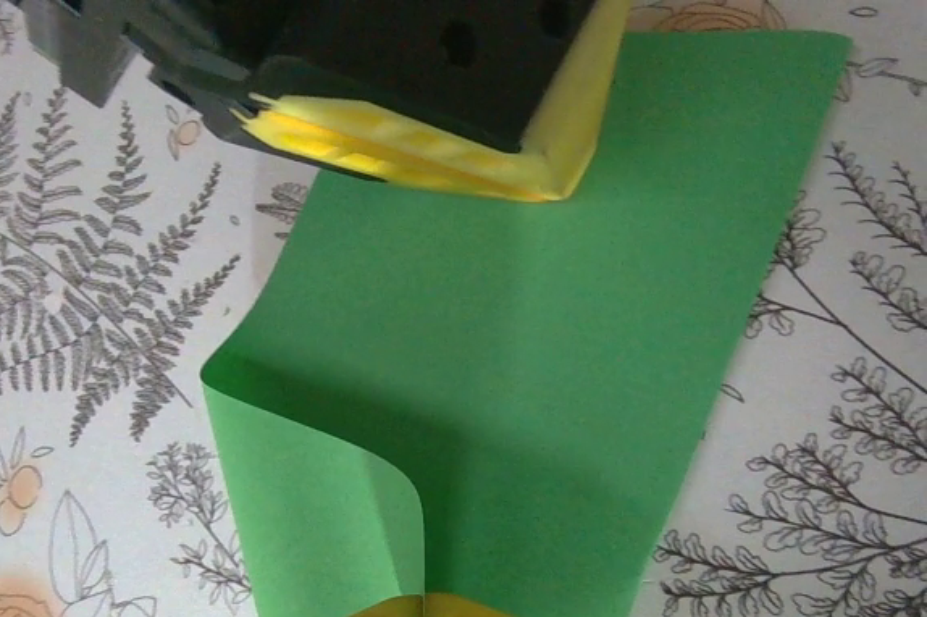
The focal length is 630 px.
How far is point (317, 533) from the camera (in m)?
0.124
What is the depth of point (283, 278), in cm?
14.5
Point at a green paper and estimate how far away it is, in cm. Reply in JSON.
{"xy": [512, 359], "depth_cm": 12.1}
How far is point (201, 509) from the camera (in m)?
0.137
